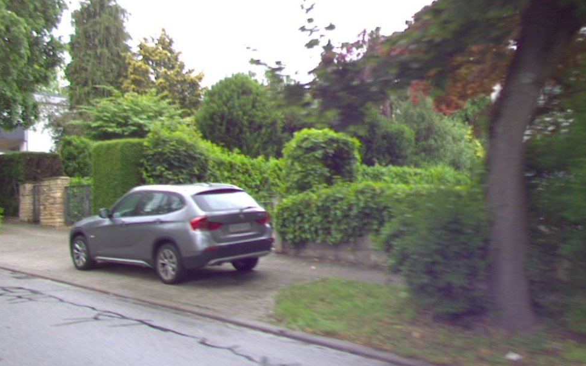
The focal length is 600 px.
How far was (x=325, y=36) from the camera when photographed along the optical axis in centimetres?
651

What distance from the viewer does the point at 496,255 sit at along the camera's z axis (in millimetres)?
6074

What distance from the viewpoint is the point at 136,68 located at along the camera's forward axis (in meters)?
40.9

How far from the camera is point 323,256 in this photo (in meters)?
12.0

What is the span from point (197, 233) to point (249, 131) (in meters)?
10.6

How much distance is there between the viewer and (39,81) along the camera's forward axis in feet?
79.3

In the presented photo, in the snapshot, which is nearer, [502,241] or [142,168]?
[502,241]

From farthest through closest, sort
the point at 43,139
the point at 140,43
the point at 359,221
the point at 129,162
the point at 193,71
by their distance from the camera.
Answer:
the point at 43,139 → the point at 193,71 → the point at 140,43 → the point at 129,162 → the point at 359,221

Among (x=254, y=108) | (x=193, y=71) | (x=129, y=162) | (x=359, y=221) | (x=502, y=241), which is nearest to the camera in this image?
(x=502, y=241)

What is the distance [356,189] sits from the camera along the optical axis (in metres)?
11.3

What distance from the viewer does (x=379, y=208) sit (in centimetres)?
1093

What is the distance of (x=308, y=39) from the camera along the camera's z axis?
682 centimetres

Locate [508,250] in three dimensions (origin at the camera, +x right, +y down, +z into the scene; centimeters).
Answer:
(217, 66, 594)

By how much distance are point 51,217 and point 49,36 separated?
280 inches

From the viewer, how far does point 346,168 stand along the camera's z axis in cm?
1354

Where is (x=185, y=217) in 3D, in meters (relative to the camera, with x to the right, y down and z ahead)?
(-1.64, 0.52, 9.54)

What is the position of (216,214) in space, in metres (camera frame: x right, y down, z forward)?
(-1.17, 0.46, 9.46)

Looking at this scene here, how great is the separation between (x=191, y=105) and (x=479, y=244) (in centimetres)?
3912

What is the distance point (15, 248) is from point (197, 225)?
815 centimetres

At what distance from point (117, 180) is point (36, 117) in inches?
405

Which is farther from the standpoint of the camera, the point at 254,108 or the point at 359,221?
the point at 254,108

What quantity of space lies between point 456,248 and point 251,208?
15.1 ft
